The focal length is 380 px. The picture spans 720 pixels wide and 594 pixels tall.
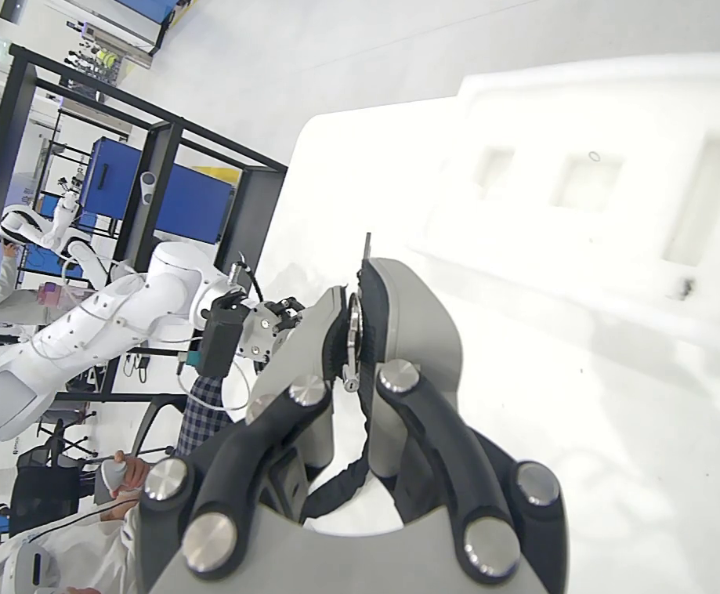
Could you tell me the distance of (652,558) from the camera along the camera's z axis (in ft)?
0.846

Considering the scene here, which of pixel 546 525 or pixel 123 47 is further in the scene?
pixel 123 47

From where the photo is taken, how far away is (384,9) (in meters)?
1.625

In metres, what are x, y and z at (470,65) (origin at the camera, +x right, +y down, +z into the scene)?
(0.374, -0.795, 1.233)

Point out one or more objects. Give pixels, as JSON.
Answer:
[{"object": "small metal key", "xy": [349, 348]}]

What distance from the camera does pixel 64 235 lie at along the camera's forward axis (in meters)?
2.533

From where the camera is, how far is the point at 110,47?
452.1 cm

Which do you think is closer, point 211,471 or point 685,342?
point 211,471

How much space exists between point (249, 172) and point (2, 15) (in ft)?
18.439

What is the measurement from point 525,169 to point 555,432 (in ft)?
0.797

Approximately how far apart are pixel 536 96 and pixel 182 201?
2.137 metres

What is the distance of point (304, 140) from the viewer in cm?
71.2

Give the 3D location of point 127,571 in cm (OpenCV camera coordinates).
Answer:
(-47.1, 55.5, 73.5)

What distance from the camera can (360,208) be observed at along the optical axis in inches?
21.89

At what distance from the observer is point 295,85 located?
2074 millimetres

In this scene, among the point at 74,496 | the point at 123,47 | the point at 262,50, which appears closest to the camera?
the point at 74,496

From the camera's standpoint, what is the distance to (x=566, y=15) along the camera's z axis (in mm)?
1013

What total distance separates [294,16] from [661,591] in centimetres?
289.1
